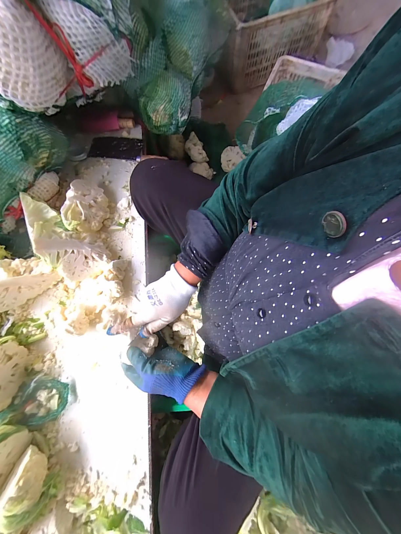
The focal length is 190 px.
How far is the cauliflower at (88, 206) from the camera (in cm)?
52.8
